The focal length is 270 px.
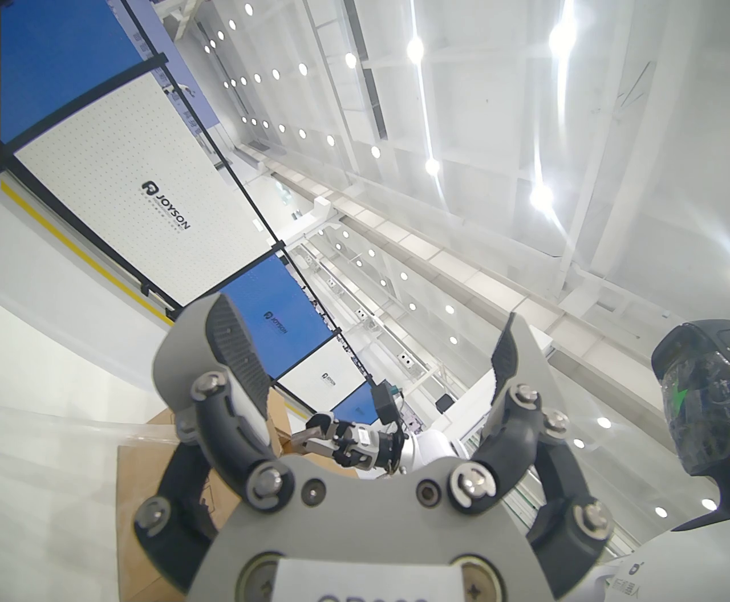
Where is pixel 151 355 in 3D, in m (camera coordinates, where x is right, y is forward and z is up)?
(-1.465, 1.741, -0.362)

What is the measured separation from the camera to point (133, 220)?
1.845 metres

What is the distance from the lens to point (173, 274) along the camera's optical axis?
2173 mm

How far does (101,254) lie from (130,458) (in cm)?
226.5

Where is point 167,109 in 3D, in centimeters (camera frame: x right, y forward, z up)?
(-132.7, 165.4, 123.7)

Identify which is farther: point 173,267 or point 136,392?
point 173,267

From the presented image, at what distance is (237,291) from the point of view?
2.565 m

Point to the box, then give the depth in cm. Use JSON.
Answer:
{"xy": [149, 455], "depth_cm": 37.9}

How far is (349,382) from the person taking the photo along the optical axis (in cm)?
439.9

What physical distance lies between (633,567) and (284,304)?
2976 mm

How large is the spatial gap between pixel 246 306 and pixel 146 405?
7.599ft

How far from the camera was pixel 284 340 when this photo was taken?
3194 mm

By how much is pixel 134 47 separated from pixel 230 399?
242.2 centimetres

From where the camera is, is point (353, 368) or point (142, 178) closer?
point (142, 178)

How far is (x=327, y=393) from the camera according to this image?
166.46 inches

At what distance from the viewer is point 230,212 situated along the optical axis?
2190 mm

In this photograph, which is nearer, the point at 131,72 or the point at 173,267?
the point at 131,72

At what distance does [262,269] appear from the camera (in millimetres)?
2598
